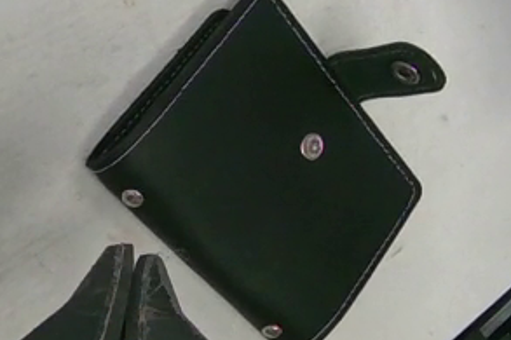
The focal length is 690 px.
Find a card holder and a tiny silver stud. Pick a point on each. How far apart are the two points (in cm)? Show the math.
Card holder: at (248, 154), depth ≈ 21.8 cm
Tiny silver stud: at (313, 145), depth ≈ 22.7 cm
Offset across the image ≈ 2.3 cm
Depth offset = 22.7 − 21.8 = 0.9 cm
Total distance = √(offset across the image² + depth offset²) = √(2.3² + 0.9²) = 2.5 cm
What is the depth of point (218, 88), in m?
0.210
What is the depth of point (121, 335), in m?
0.097
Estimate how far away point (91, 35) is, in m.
0.207
